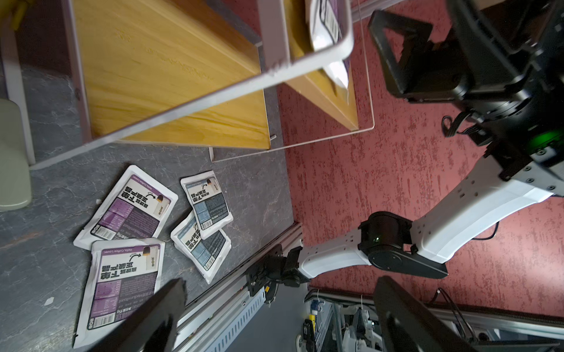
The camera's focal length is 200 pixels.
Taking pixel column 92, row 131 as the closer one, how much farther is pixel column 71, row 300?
About 9.3 centimetres

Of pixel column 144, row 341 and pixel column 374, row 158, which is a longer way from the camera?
Pixel column 374, row 158

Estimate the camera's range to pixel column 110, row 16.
About 17.5 centimetres

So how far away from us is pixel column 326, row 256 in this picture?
About 46.5 centimetres

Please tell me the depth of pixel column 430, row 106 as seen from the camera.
About 66.6 centimetres

